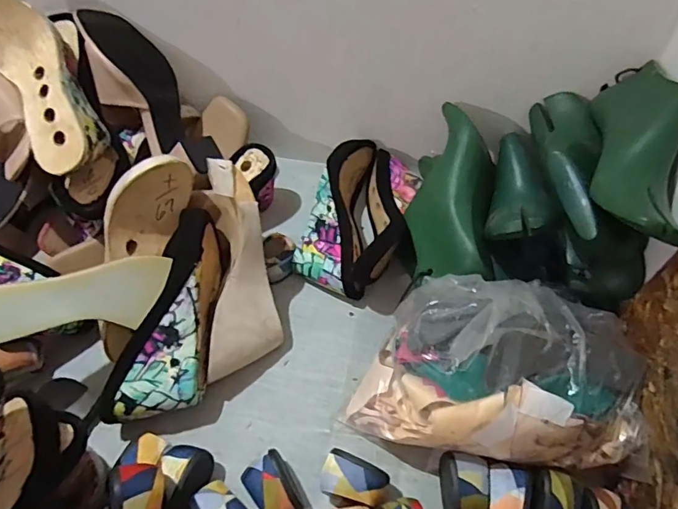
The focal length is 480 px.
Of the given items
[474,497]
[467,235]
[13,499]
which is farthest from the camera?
[467,235]

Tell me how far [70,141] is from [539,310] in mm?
494

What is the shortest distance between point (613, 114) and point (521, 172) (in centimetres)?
10.5

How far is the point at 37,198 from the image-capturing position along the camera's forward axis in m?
0.622

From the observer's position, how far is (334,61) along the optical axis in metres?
0.689

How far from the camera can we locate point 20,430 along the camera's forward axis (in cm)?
39.2

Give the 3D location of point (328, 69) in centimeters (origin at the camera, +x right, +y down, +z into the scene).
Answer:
(-1.5, -26.7, 69.3)

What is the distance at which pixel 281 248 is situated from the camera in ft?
1.984

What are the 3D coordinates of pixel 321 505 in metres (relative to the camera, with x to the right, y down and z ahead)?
(-0.017, 0.243, 0.465)

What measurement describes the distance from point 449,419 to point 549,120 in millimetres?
367

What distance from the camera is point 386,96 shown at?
0.693 meters

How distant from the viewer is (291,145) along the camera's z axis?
0.727 meters

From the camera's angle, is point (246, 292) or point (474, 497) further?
point (246, 292)

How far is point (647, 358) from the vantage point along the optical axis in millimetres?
428

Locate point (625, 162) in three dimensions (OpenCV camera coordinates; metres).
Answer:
(0.263, -0.084, 0.424)

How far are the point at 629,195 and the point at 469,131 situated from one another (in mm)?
196

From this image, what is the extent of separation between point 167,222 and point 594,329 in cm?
47.8

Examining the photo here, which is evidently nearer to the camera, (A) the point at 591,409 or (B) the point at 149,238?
(A) the point at 591,409

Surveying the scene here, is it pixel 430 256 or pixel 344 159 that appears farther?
pixel 344 159

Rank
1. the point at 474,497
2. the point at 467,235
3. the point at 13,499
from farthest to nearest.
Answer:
1. the point at 467,235
2. the point at 474,497
3. the point at 13,499

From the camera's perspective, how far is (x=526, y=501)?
41.6 cm

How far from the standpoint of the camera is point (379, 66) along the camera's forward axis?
0.681 m

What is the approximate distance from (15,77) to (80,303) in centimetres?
26.9
